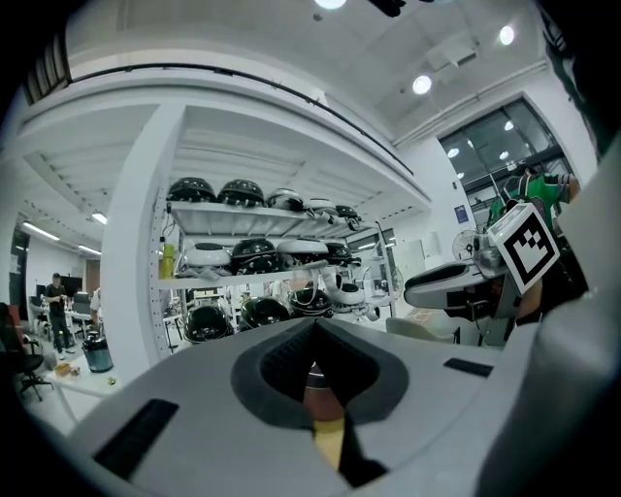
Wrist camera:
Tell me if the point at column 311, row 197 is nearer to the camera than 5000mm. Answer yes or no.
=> Yes
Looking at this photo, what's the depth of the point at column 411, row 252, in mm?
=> About 3743mm
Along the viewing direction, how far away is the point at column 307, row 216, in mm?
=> About 1087mm
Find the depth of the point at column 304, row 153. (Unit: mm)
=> About 1744mm
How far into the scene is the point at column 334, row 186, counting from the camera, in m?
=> About 2.607m
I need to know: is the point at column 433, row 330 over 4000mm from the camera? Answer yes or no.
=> No
